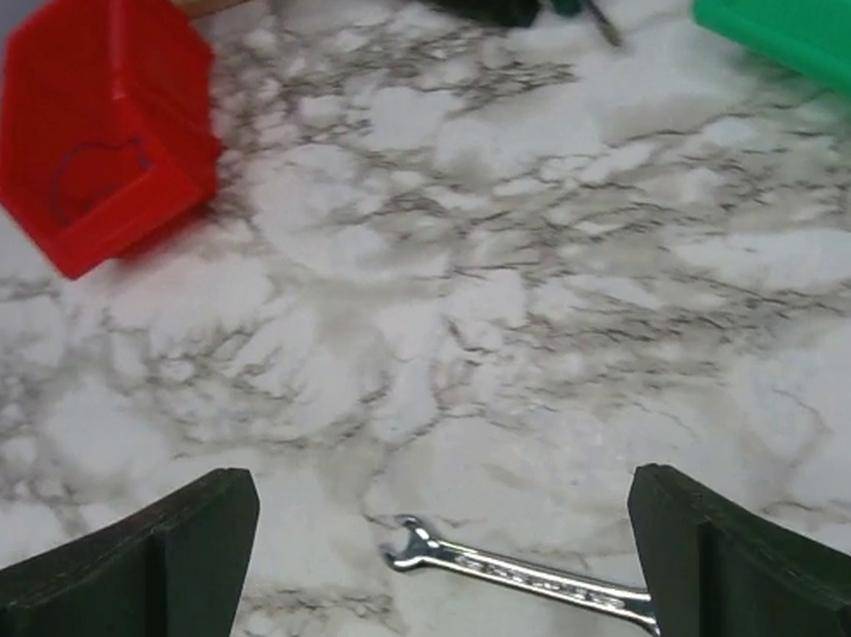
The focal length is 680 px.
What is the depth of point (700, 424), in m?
0.254
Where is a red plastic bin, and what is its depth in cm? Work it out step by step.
Pixel: (105, 159)
Opposite edges: (3, 206), (200, 39)
Span in pixels = √((200 − 3)² + (206 − 39)²) = 258 px
Actual span ≈ 17.1 cm
Distance = focal length × actual span / span in pixels = 680 × 17.1 / 258 = 45.1 cm
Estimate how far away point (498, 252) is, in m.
0.318
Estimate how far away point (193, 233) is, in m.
0.434
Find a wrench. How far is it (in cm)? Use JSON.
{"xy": [426, 550], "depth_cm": 29.1}
